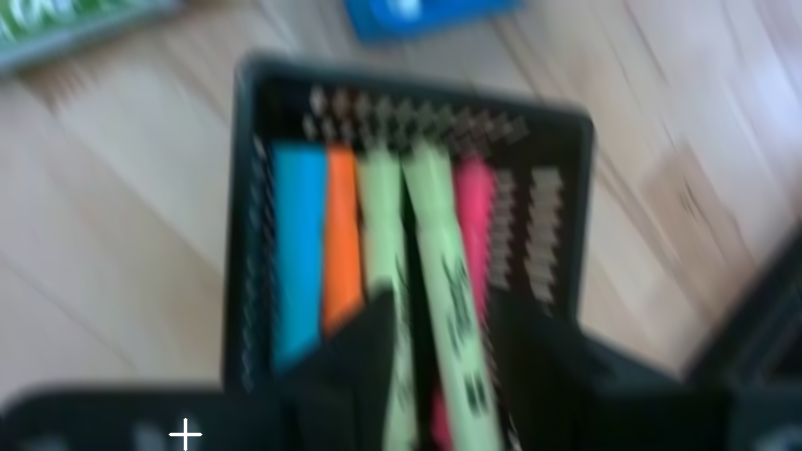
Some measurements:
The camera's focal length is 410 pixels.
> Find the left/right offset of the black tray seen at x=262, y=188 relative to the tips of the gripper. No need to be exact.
Left 5 cm.
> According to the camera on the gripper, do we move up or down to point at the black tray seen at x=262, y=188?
Up.
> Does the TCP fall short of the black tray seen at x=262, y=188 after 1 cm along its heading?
Yes.
